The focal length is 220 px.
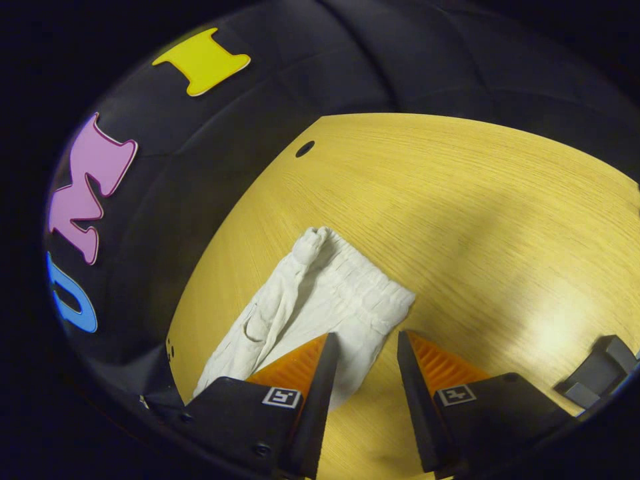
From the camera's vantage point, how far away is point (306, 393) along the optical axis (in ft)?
0.226

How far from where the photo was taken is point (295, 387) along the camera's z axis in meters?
0.073

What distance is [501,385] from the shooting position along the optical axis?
40 millimetres

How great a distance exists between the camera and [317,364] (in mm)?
97

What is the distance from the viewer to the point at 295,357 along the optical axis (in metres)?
0.106

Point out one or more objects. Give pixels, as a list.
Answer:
- gathered elastic waist [349,280]
- table [482,220]
